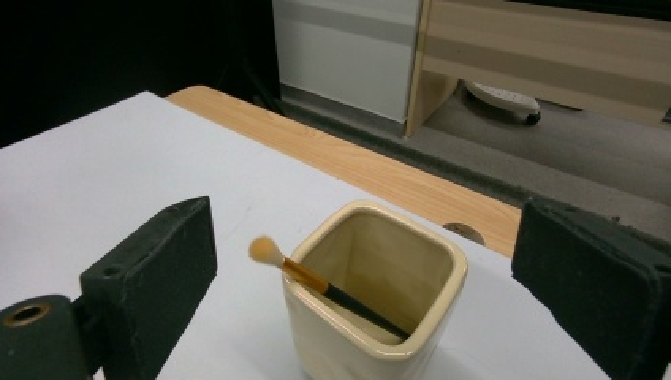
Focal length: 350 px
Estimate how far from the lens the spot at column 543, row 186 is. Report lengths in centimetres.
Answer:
133.6 centimetres
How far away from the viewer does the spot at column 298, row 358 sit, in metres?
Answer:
0.248 metres
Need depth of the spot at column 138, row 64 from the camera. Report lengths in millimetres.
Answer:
1139 millimetres
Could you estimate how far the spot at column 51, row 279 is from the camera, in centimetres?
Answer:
30.0 centimetres
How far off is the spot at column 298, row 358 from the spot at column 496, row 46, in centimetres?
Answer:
124.5 centimetres
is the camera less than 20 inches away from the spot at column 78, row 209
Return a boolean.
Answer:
true
